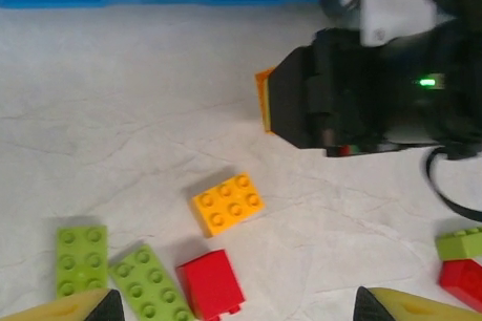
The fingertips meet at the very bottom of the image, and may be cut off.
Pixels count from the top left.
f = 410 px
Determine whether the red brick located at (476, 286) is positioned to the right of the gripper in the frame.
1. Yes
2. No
1.
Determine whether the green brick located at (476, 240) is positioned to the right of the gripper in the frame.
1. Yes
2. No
1.
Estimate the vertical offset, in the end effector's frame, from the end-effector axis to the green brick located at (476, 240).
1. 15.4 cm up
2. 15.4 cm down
2.
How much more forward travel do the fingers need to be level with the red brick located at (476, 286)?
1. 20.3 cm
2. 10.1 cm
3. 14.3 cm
1.
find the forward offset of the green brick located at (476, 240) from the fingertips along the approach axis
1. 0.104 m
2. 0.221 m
2.
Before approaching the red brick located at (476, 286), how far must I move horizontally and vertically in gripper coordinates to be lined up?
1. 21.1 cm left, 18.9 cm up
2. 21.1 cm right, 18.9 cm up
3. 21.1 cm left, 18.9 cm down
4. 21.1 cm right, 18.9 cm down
4.
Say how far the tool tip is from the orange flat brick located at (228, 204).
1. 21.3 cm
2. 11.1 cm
1.
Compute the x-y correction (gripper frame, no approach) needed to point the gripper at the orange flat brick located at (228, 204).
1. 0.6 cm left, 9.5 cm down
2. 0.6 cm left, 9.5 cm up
1.
